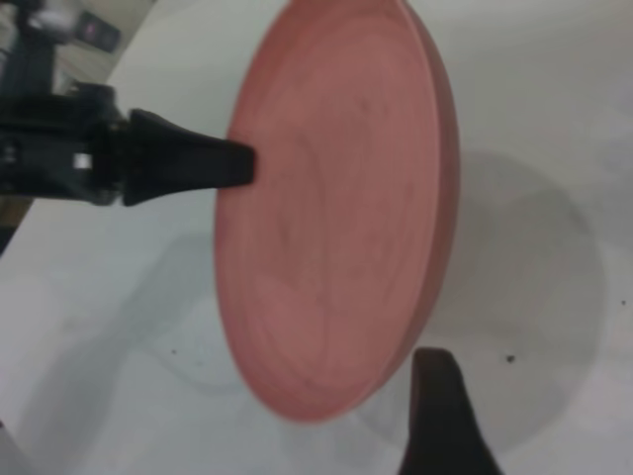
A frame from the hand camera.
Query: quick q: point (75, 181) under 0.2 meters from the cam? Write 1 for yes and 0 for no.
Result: 0
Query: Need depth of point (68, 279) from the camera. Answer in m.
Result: 0.660 meters
